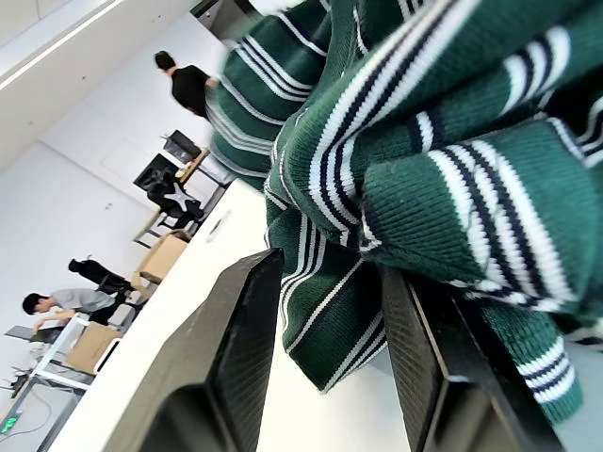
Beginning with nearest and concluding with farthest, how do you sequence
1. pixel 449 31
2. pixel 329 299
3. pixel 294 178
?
pixel 449 31
pixel 294 178
pixel 329 299

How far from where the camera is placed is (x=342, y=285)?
0.336 feet

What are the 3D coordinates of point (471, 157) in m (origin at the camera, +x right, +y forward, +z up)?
(0.032, 0.058, 0.017)

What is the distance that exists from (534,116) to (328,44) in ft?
0.32

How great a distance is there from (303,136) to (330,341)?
0.231 ft

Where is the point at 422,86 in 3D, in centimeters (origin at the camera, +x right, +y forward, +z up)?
(2.2, 5.9, 3.2)

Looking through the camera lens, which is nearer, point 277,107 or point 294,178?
point 294,178

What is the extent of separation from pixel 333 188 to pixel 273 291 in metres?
0.03

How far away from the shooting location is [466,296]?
0.06 m

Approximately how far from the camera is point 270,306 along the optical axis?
3.15 inches

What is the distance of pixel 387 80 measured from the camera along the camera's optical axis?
6.0 cm

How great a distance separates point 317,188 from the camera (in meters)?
0.07

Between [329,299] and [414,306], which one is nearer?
[414,306]

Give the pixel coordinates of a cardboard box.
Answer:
(162, 257)

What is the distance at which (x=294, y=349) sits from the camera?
10.6 cm

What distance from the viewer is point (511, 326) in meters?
0.07

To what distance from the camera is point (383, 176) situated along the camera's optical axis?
0.06 meters

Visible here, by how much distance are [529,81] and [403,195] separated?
0.03m
